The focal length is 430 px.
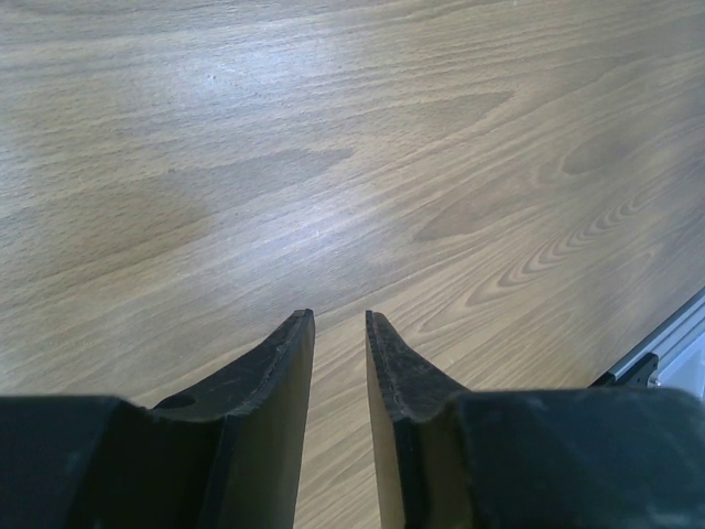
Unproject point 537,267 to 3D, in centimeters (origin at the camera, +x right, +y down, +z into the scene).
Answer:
(15.0, -0.3, 35.5)

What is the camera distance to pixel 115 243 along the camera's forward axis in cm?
17.9

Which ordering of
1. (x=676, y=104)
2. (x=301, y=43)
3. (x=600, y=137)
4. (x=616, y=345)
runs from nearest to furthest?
1. (x=301, y=43)
2. (x=600, y=137)
3. (x=676, y=104)
4. (x=616, y=345)

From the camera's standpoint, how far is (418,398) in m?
0.073

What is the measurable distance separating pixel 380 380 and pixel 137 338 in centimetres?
15.0

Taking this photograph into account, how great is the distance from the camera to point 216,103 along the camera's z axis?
0.186 m

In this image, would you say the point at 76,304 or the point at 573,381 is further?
the point at 573,381

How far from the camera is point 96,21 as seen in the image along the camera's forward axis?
6.16 inches

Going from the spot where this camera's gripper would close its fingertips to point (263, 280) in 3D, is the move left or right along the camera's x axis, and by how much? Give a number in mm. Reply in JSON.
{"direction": "left", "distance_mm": 41}

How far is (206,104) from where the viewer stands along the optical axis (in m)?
0.184

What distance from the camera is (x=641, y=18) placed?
35.1 centimetres

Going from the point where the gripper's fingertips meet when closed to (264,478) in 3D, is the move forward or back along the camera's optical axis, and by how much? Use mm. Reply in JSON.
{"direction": "back", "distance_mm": 76}

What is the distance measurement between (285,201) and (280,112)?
0.042m

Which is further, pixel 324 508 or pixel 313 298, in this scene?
pixel 324 508

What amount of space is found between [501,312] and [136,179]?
27.5cm

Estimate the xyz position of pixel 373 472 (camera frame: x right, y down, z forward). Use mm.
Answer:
(13, 143, 306)

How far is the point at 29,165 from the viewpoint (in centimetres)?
15.6

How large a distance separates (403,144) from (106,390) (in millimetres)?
196

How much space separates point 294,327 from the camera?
0.121m

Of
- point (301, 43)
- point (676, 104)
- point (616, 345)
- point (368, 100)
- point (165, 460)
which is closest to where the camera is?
point (165, 460)

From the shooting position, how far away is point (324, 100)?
21.4 centimetres

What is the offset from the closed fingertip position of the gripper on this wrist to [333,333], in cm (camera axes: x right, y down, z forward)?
(-0.7, 2.1, 10.4)

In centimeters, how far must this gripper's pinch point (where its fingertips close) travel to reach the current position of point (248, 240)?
8.3

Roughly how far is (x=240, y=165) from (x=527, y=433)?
0.190m

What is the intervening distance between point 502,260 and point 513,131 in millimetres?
94

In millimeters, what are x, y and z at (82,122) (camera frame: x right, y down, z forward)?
(-104, -56, 162)

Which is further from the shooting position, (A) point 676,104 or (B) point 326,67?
(A) point 676,104
